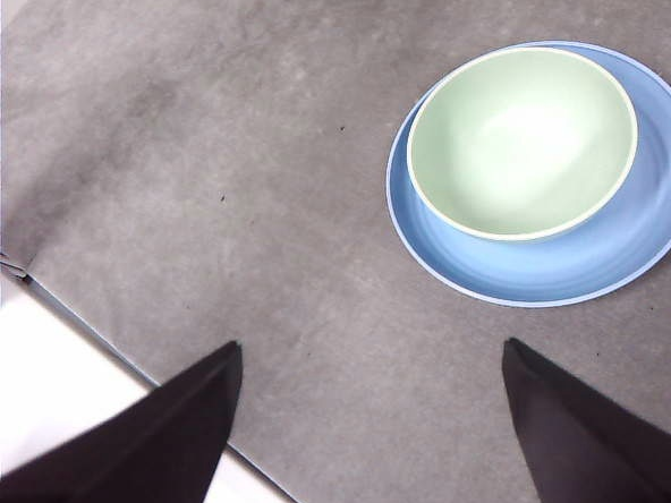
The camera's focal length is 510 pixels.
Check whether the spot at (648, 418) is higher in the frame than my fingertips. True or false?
false

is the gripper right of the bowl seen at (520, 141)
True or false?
false

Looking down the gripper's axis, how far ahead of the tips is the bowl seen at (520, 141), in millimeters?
278

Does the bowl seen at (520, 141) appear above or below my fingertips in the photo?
above

